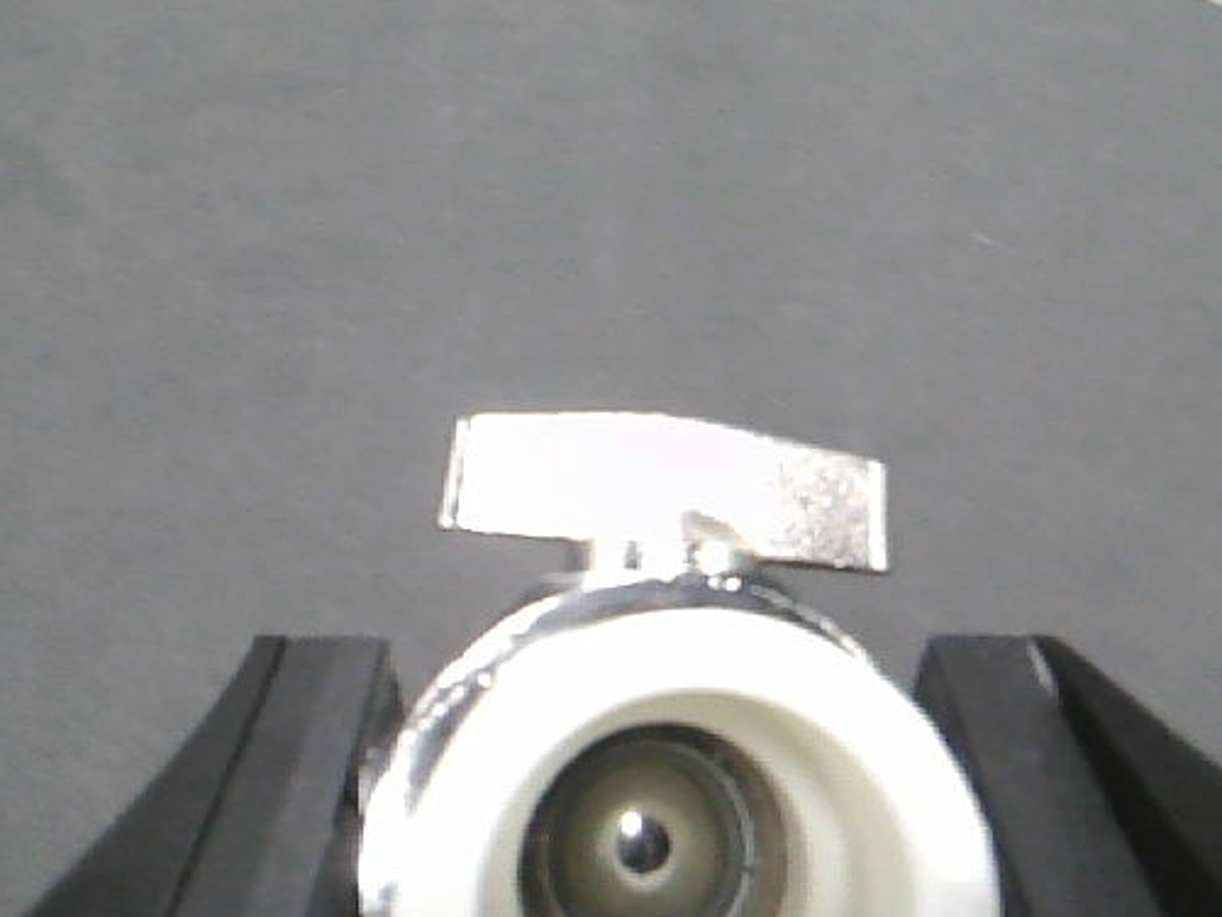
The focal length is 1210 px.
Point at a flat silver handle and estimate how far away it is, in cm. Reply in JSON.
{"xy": [664, 488], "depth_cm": 13.5}
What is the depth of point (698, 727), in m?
0.10
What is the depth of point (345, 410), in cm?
48.7
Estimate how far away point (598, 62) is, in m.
0.65
